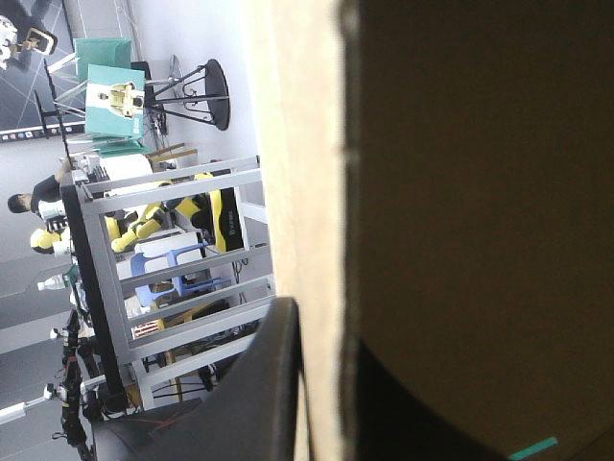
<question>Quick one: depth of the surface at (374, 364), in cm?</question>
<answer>8.4 centimeters</answer>
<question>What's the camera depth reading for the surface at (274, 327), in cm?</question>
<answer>9.8 centimeters</answer>
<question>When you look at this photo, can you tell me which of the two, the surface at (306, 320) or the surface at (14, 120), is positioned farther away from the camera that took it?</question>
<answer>the surface at (14, 120)</answer>
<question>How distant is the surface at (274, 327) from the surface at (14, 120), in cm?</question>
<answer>494.4 centimeters</answer>
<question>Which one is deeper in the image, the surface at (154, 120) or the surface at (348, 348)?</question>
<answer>the surface at (154, 120)</answer>
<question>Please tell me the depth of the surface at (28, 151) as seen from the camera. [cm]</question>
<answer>439.0 centimeters</answer>
